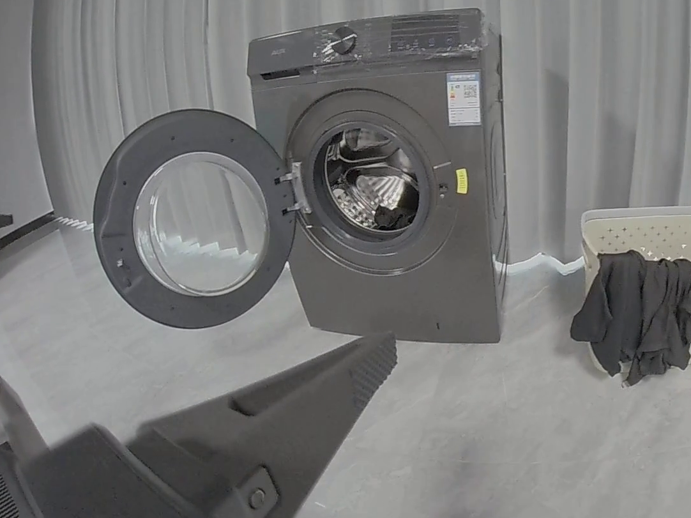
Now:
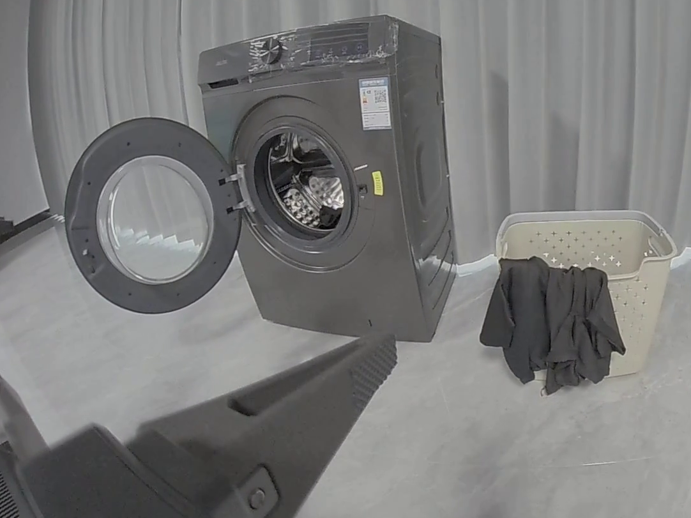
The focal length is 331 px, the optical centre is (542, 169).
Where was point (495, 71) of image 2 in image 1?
[553, 70]
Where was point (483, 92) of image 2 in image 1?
[539, 91]
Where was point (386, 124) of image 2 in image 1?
[475, 120]
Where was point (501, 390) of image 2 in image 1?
[583, 385]
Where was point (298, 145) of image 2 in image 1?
[348, 143]
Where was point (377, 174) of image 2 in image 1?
[461, 172]
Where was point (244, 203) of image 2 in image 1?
[300, 204]
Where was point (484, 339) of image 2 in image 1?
[575, 334]
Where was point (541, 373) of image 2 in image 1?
[627, 365]
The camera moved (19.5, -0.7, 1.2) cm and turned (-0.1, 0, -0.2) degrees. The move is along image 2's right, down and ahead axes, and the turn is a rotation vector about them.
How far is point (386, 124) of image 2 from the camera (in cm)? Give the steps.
Match in image 1: (475, 120)
Lens distortion: too large to triangulate
Depth ≈ 66.7 cm
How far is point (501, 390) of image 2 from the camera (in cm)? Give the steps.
Match in image 1: (583, 385)
Lens distortion: too large to triangulate
Depth ≈ 70.2 cm
